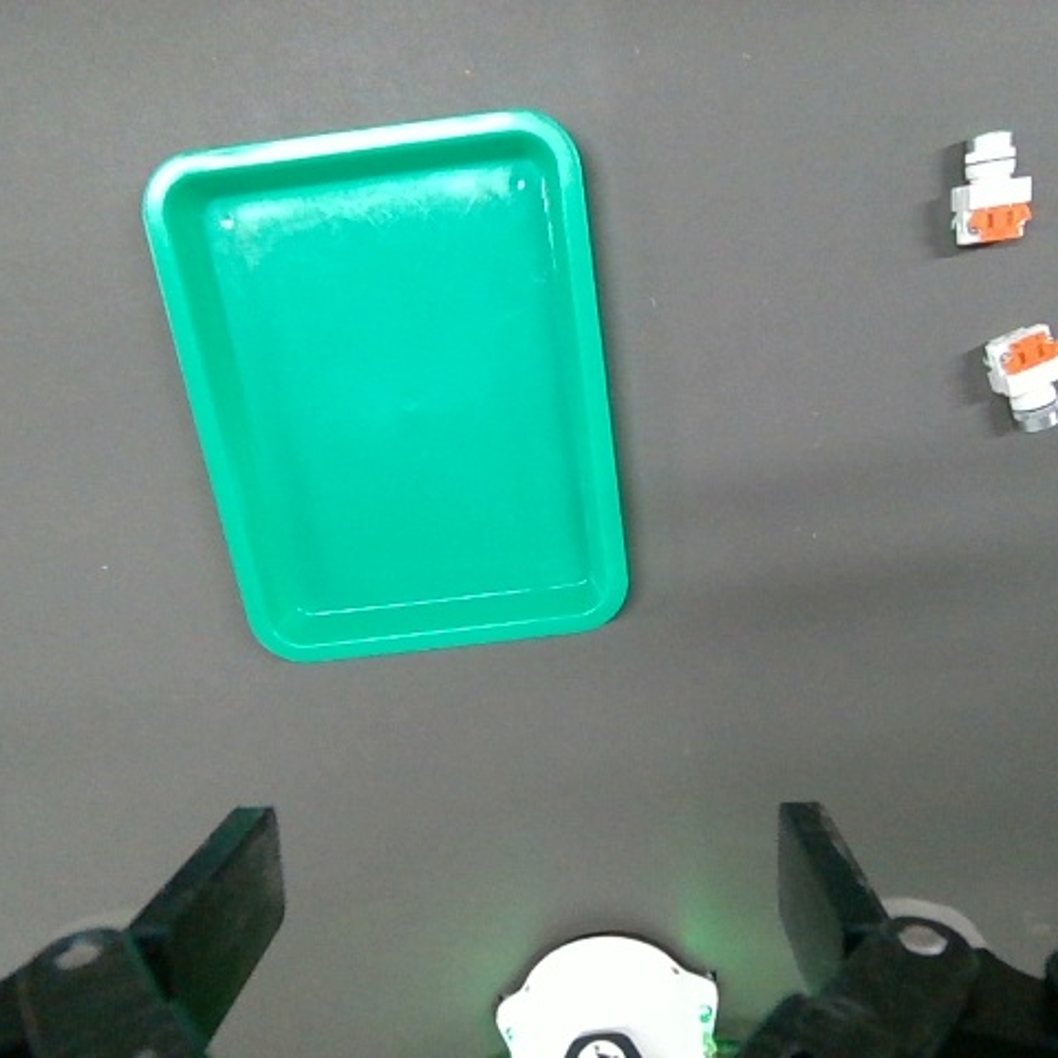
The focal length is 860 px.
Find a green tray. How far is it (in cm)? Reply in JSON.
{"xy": [382, 287], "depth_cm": 54.7}
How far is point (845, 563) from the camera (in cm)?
60.8
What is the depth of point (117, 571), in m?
0.61
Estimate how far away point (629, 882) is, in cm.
69.2
